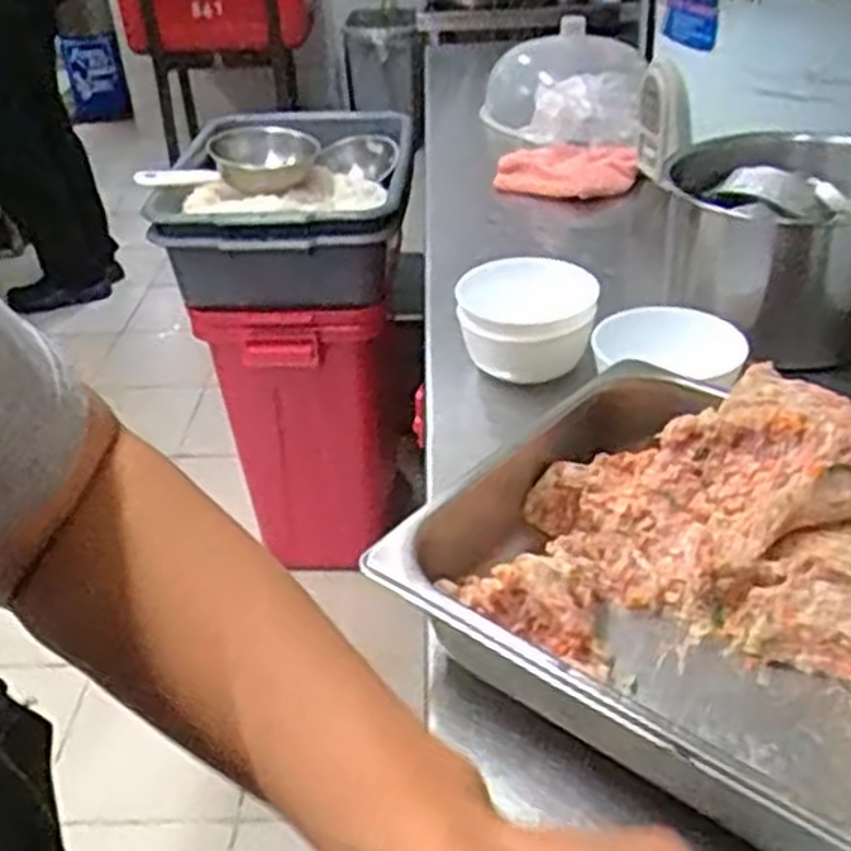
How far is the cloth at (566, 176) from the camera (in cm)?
110.0
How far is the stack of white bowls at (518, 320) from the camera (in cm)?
73.5
